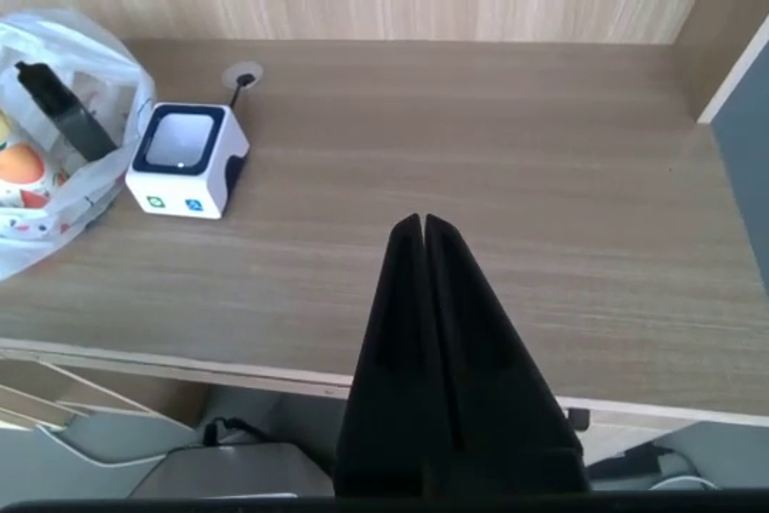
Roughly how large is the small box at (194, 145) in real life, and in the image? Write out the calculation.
True span ≈ 12.4 cm
Edge pixels: (168, 214), (210, 105)
Span in the image = √((210 − 168)² + (214 − 105)²) = 117 px
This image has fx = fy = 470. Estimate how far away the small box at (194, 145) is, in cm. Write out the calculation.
Depth = focal length × true span / span in the image = 470 × 12.4 / 117 = 49.8 cm
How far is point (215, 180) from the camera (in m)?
0.475
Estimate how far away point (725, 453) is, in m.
0.991
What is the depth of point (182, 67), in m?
0.634
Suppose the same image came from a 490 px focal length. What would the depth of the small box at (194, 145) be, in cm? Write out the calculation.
Depth = focal length × true span / span in the image = 490 × 12.4 / 117 = 51.9 cm
